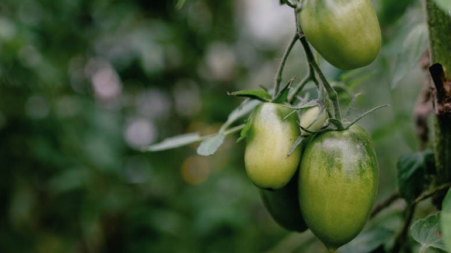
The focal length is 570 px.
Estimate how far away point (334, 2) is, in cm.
29.4
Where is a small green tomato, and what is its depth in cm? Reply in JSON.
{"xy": [271, 145], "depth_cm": 31.0}
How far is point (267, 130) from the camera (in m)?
0.314
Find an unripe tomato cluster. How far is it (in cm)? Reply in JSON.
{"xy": [329, 156], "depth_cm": 30.3}
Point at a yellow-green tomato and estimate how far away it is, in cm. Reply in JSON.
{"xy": [337, 184], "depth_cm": 29.9}
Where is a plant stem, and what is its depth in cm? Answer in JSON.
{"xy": [320, 75], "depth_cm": 31.9}
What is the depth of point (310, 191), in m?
0.306
